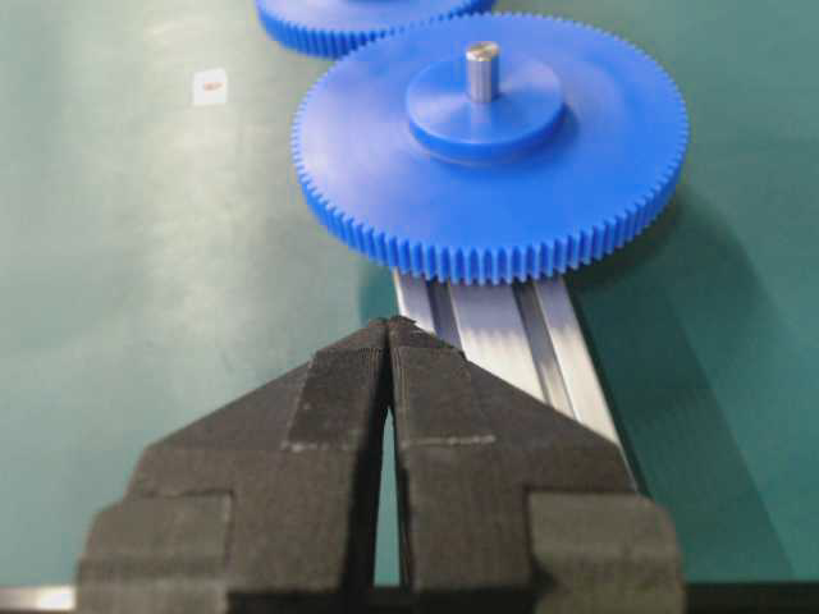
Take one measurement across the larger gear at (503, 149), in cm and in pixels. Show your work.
Physical span ≈ 14.7 cm
Edge pixels: (293, 149), (685, 149)
Span in the image = 685 - 293 = 392 px
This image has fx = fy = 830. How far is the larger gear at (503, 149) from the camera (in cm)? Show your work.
Distance = focal length * physical span / span in the image = 830 * 14.7 / 392 = 31.1 cm
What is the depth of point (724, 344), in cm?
30.9
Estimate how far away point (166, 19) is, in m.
0.51
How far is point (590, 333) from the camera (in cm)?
31.9
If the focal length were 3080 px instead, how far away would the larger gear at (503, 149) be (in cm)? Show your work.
Distance = focal length * physical span / span in the image = 3080 * 14.7 / 392 = 115.5 cm
